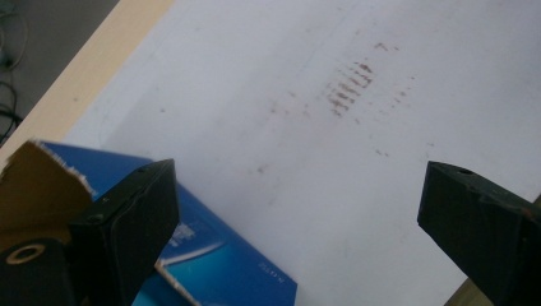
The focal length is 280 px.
the surface at (x=448, y=65) / the surface at (x=78, y=15) distance: 1.39 meters
the surface at (x=116, y=55) / the surface at (x=295, y=177) distance: 0.31 meters
the surface at (x=402, y=284) / the surface at (x=54, y=38) distance: 1.49 meters
which farther the surface at (x=54, y=38) vs the surface at (x=295, y=177): the surface at (x=54, y=38)
